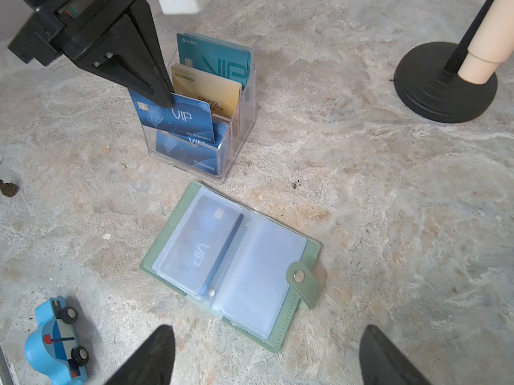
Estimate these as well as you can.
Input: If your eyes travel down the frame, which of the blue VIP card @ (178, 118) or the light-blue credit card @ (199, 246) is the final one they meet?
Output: The light-blue credit card
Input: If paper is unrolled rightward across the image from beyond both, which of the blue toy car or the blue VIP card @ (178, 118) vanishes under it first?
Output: The blue toy car
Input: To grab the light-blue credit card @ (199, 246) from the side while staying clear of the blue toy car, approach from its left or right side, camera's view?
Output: Right
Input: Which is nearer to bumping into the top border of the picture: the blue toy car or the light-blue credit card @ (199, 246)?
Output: The light-blue credit card
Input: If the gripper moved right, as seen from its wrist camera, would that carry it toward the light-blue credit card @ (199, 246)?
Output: No
